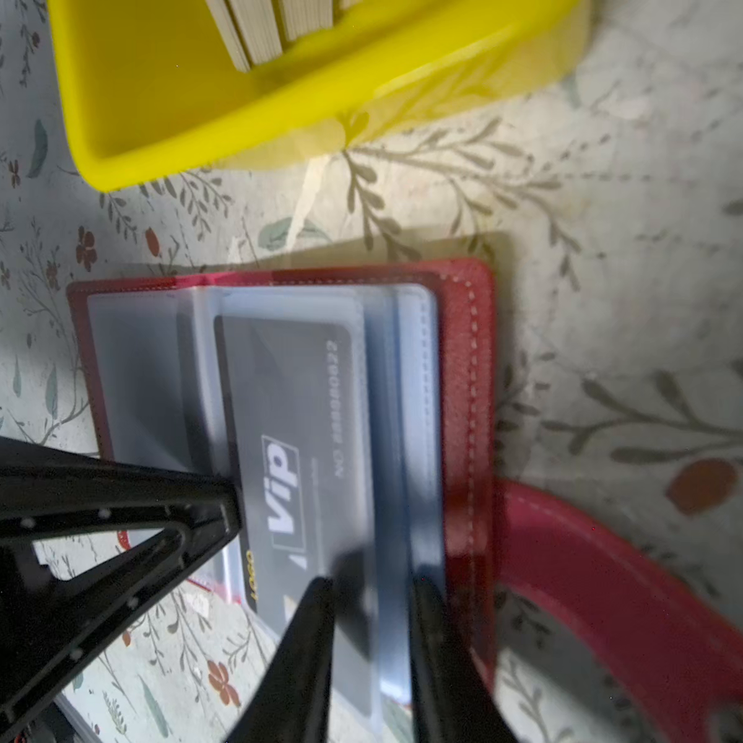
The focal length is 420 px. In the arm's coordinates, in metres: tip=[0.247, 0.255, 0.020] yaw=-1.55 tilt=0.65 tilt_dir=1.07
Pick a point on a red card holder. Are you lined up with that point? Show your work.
Red card holder: at (460, 282)
Where the gripper would land, going straight down: (377, 602)
Offset right in the image ≈ 0.015 m
Offset up in the image ≈ 0.067 m
Image right, in the arm's axes = (cos(yaw), sin(yaw)) = (cos(-1.55), sin(-1.55)) = (0.021, -1.000)
Image up, in the arm's axes = (-sin(yaw), cos(yaw)) = (1.000, 0.021)
Move = offset right × image right + offset up × image up = 0.015 × (0.021, -1.000) + 0.067 × (1.000, 0.021) = (0.067, -0.014) m
Target = tip + move = (0.247, 0.255) + (0.067, -0.014) = (0.314, 0.241) m
Length of the move = √(0.067² + (-0.014)²) = 0.068 m
Lined up (within 0.02 m)? 0.068 ≥ 0.02, so no
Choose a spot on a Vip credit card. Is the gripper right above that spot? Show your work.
Vip credit card: at (291, 364)
Where the gripper would land, going straight down: (377, 602)
Offset right in the image ≈ -0.021 m
Offset up in the image ≈ 0.049 m
Image right, in the arm's axes = (cos(yaw), sin(yaw)) = (cos(-1.55), sin(-1.55)) = (0.021, -1.000)
Image up, in the arm's axes = (-sin(yaw), cos(yaw)) = (1.000, 0.021)
Move = offset right × image right + offset up × image up = -0.021 × (0.021, -1.000) + 0.049 × (1.000, 0.021) = (0.049, 0.022) m
Target = tip + move = (0.247, 0.255) + (0.049, 0.022) = (0.296, 0.277) m
Length of the move = √(0.049² + 0.022²) = 0.054 m
Lined up (within 0.02 m)? 0.054 ≥ 0.02, so no
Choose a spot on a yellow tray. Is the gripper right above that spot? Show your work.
Yellow tray: at (122, 104)
Where the gripper would land, going straight down: (377, 602)
Offset right in the image ≈ -0.042 m
Offset up in the image ≈ 0.099 m
Image right, in the arm's axes = (cos(yaw), sin(yaw)) = (cos(-1.55), sin(-1.55)) = (0.021, -1.000)
Image up, in the arm's axes = (-sin(yaw), cos(yaw)) = (1.000, 0.021)
Move = offset right × image right + offset up × image up = -0.042 × (0.021, -1.000) + 0.099 × (1.000, 0.021) = (0.098, 0.044) m
Target = tip + move = (0.247, 0.255) + (0.098, 0.044) = (0.345, 0.299) m
Length of the move = √(0.098² + 0.044²) = 0.107 m
Lined up (within 0.02 m)? 0.107 ≥ 0.02, so no
